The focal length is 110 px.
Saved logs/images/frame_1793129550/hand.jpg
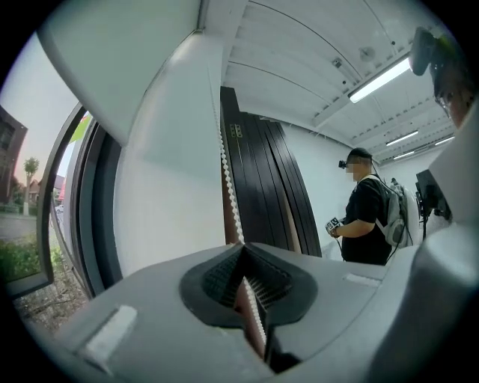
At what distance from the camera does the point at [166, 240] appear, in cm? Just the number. 19
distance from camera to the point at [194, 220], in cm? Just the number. 22
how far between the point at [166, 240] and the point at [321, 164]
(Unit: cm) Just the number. 229
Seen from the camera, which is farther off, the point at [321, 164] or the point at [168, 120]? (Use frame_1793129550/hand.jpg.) point at [321, 164]
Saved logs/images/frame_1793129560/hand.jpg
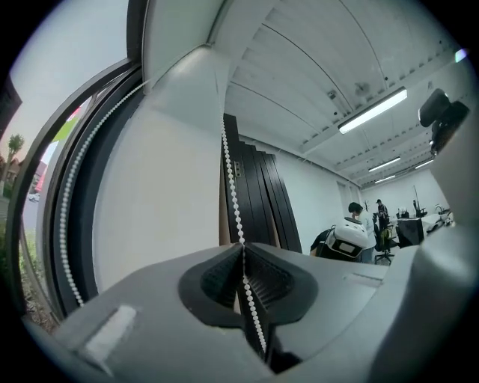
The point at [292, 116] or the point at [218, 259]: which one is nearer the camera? point at [218, 259]
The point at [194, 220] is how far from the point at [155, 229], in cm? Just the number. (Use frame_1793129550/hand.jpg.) 8
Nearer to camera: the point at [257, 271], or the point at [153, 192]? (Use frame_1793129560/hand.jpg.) point at [257, 271]
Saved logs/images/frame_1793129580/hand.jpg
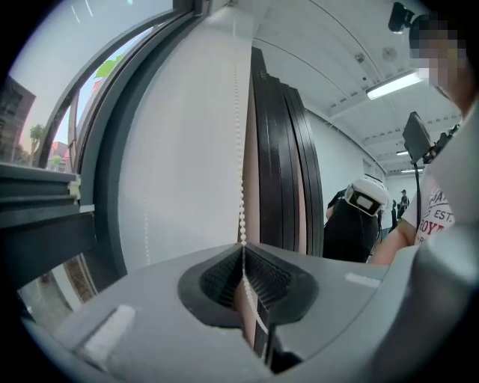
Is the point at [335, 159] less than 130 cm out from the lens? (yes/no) No.
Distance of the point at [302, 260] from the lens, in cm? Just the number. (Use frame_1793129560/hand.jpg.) 7
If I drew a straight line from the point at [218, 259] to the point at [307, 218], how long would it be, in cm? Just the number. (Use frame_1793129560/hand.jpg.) 206
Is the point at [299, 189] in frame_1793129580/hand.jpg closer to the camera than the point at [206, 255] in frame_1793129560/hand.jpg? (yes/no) No.
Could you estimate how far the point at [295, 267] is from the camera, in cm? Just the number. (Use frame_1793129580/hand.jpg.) 6
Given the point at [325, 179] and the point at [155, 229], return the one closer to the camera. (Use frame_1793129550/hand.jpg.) point at [155, 229]
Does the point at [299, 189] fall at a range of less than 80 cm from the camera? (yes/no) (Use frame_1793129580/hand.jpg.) Yes.
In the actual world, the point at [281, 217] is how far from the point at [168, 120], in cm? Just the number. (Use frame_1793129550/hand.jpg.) 52
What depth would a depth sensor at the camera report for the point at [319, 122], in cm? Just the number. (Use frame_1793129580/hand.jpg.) 163
